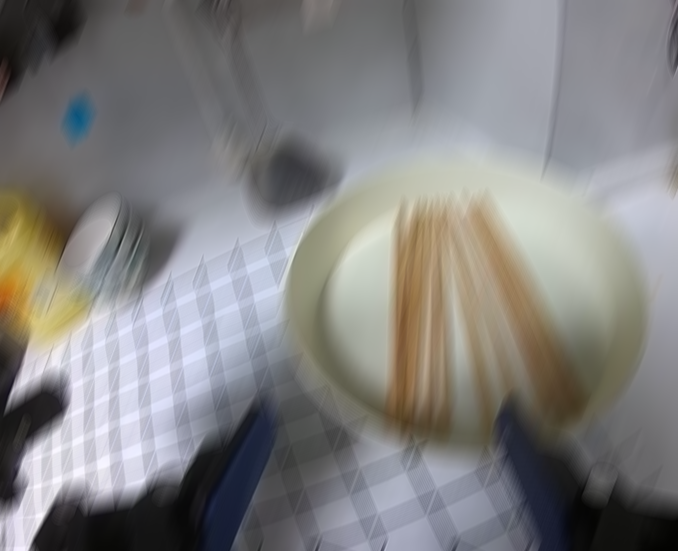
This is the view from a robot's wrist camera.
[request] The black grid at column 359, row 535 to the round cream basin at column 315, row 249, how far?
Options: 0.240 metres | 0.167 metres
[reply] 0.240 metres
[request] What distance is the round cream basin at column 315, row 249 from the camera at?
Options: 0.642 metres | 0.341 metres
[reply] 0.341 metres
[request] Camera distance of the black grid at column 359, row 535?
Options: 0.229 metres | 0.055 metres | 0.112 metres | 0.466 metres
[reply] 0.229 metres
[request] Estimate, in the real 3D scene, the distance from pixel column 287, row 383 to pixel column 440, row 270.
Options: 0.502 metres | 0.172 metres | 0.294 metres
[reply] 0.172 metres
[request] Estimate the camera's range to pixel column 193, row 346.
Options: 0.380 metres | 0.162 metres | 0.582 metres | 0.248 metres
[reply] 0.380 metres
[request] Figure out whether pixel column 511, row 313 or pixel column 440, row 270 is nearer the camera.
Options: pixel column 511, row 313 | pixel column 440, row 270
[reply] pixel column 511, row 313
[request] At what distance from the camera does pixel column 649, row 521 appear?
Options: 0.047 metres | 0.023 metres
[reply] 0.047 metres
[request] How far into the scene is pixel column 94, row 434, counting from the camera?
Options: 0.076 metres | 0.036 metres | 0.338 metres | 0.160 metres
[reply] 0.338 metres
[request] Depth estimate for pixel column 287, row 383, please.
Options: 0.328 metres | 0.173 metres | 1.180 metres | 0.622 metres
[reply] 0.328 metres
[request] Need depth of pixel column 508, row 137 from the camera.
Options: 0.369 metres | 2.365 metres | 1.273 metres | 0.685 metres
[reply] 0.369 metres
